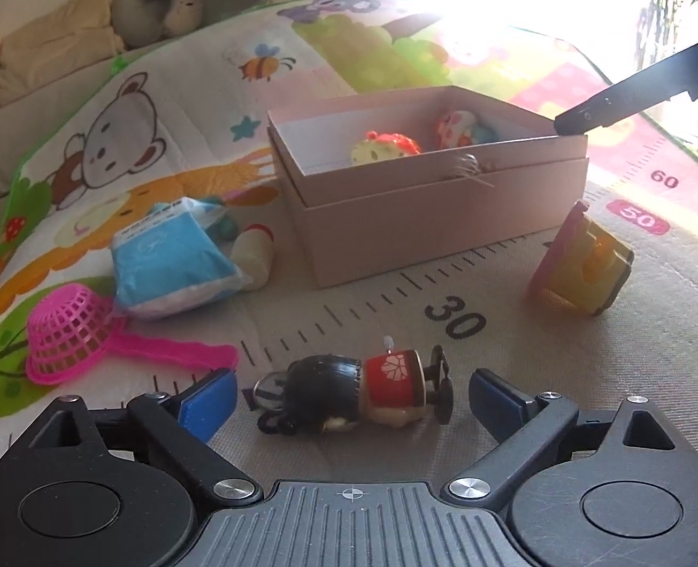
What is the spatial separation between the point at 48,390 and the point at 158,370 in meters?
0.076

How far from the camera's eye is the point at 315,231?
20.5cm

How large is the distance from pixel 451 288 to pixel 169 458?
0.180 meters

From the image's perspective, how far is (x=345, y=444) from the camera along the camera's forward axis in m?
0.149

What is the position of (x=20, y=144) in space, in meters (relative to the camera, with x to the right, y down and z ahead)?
(-0.986, -0.409, 0.839)

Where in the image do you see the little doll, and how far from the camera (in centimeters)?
[355,393], 14.0 centimeters

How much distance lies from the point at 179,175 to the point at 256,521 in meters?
0.489

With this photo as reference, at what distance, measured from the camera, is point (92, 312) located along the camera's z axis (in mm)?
198

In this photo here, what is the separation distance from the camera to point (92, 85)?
0.874m

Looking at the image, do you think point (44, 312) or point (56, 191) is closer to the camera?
point (44, 312)

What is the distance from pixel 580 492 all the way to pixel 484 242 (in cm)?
20.5

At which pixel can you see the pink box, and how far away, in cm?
[430,201], 21.5 cm

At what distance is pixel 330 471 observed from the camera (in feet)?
0.459

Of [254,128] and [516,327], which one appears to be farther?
[254,128]

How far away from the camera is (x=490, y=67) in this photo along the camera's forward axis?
0.486m

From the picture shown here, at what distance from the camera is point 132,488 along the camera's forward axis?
0.055 metres

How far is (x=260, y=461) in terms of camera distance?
0.473ft

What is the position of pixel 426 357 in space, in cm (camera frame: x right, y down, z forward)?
(3.6, 3.4, 18.1)

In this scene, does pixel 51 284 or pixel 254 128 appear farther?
pixel 254 128
